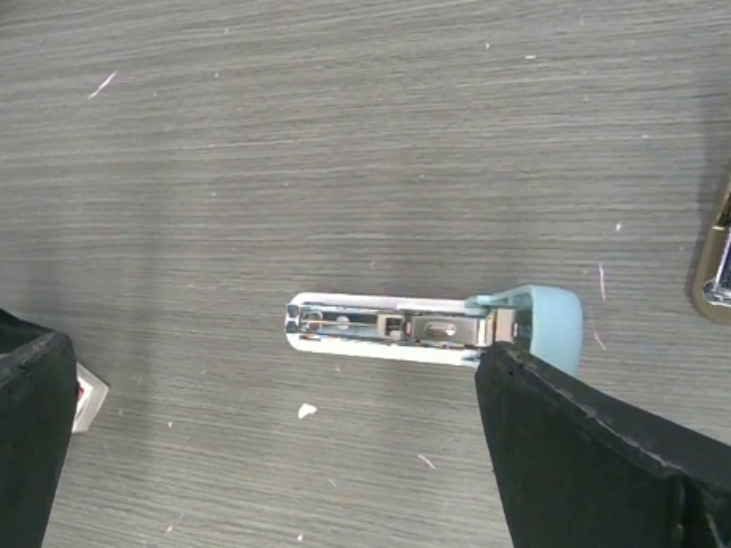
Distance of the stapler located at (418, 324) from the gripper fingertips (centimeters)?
16.5

